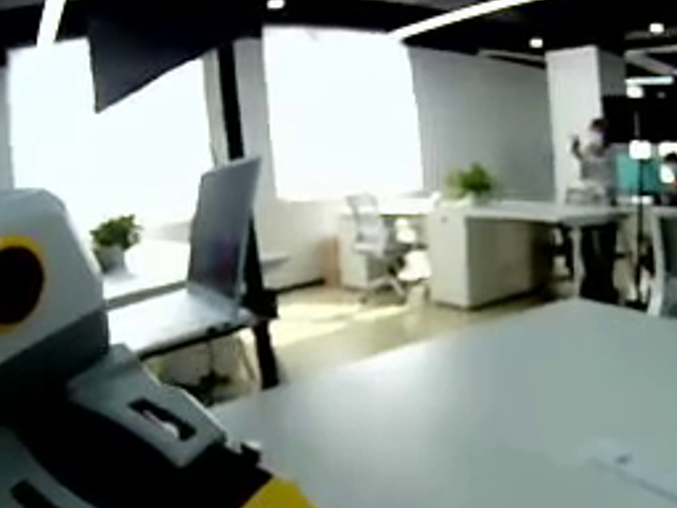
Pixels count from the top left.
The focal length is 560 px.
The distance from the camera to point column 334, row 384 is eighty-one centimetres.
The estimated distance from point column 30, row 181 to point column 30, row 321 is four hundred thirty-six centimetres.
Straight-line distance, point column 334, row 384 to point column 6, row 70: four hundred twenty centimetres.
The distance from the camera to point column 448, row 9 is five hundred nine centimetres.
